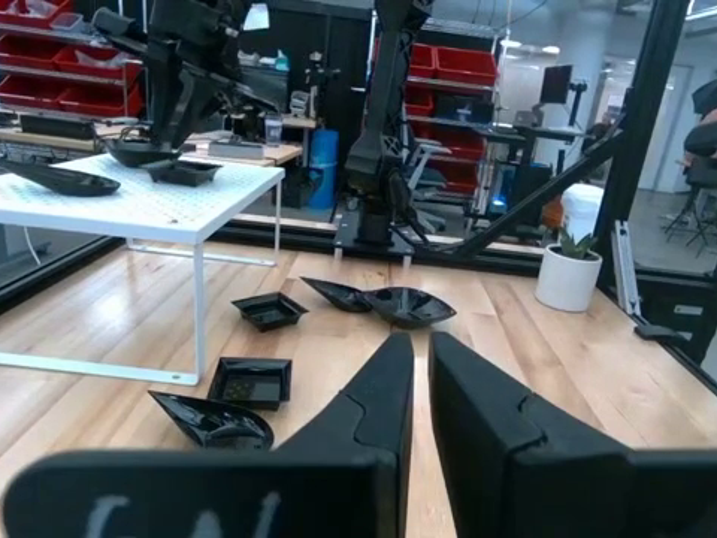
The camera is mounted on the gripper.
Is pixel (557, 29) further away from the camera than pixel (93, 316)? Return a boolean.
True

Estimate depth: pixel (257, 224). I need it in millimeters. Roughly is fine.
786 millimeters.

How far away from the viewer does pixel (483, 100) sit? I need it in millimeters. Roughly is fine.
3377 millimeters.

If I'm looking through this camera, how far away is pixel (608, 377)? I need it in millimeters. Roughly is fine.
488 millimeters.

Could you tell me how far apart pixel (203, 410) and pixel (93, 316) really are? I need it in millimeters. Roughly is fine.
235 millimeters.

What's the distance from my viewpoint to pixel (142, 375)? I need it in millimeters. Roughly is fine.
415 millimeters.

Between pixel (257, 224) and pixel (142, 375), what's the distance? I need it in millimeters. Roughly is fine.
406 millimeters.

